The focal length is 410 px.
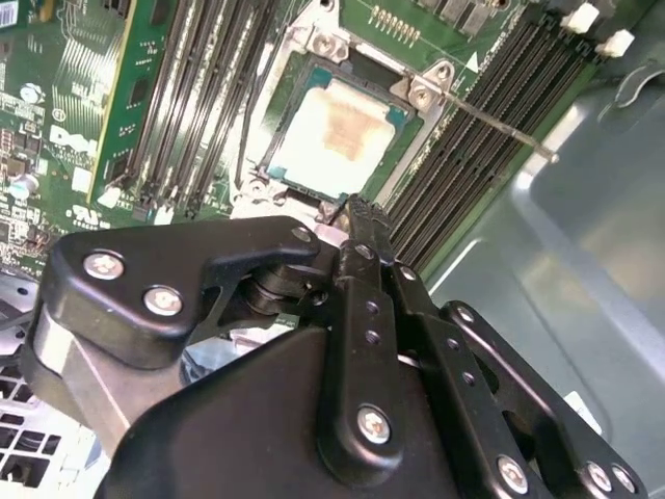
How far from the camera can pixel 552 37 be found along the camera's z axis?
0.164 metres

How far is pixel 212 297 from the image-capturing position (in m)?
0.096

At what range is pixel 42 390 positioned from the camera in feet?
0.251

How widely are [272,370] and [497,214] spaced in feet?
0.570

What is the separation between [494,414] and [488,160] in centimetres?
15.0

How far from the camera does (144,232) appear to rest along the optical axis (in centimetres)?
8.2

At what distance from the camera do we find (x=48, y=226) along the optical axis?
0.666 ft

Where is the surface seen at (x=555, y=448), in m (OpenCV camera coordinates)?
(0.048, 0.043, 0.087)

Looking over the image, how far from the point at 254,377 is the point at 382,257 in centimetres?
7.4

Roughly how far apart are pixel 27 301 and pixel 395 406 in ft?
0.856

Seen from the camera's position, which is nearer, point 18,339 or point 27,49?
point 27,49

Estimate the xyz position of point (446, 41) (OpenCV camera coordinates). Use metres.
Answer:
(0.047, -0.084, 0.167)

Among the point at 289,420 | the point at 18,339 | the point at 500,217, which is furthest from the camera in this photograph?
the point at 18,339

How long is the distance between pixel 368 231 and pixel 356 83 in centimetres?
6.8

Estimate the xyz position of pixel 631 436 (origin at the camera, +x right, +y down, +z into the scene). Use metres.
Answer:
(0.092, 0.058, 0.125)

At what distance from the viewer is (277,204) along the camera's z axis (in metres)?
0.199

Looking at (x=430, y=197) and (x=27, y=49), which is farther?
(x=430, y=197)

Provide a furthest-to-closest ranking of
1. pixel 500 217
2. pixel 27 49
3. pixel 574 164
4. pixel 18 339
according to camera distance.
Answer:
pixel 18 339 → pixel 500 217 → pixel 574 164 → pixel 27 49

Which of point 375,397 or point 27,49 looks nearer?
point 375,397

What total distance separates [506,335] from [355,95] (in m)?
0.123

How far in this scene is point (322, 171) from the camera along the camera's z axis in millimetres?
189

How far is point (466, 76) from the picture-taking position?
17.6 centimetres

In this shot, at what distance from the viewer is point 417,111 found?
0.598 ft
